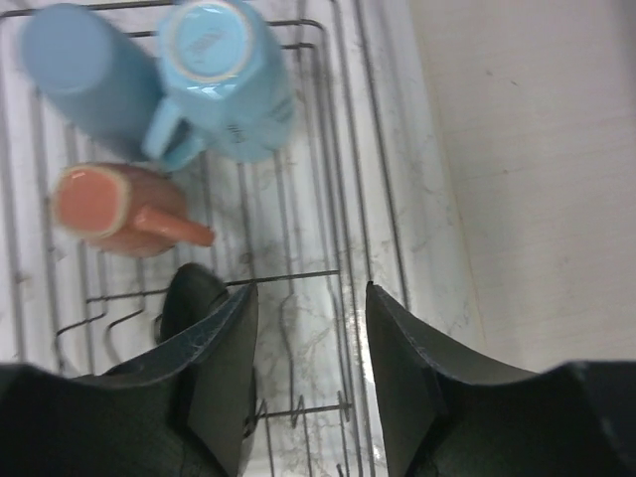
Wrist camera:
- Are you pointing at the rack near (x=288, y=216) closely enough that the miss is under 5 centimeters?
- no
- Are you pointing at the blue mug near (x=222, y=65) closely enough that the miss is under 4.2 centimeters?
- no
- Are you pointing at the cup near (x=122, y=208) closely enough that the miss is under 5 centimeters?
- no
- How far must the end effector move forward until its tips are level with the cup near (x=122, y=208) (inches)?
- 3.2 inches
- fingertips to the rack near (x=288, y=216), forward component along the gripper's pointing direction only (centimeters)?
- 15.5 centimeters
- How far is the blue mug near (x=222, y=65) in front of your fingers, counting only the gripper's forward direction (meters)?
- 0.125 meters
